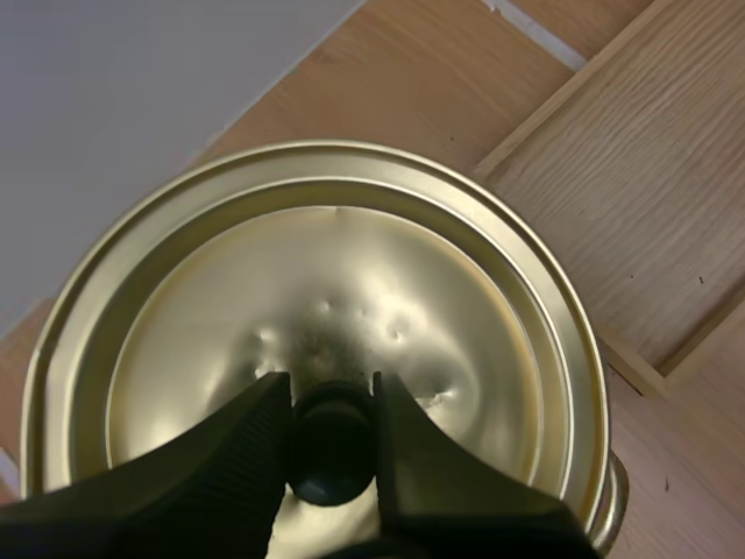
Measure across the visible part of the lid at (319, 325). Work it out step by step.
Real size: about 15.7 cm
Edge pixels: (54, 310), (595, 342)
Size in the image = sqrt((595 - 54)^2 + (342 - 310)^2) = 542 px
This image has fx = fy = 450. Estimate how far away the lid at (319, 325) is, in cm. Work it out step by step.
Depth = focal length * real size / size in the image = 450 * 15.7 / 542 = 13.0 cm
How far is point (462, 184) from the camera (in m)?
0.137
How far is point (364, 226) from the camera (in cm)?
14.3
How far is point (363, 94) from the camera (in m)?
0.309
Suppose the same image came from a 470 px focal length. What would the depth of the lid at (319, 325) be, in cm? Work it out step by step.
Depth = focal length * real size / size in the image = 470 * 15.7 / 542 = 13.6 cm
